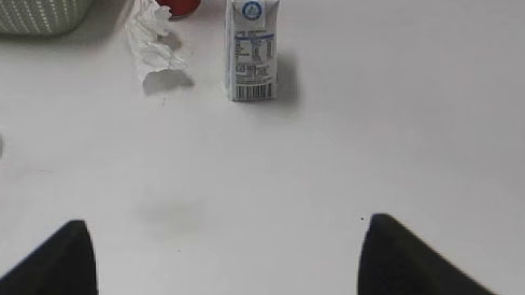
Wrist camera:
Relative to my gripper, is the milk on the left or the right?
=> right
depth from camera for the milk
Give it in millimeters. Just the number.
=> 396
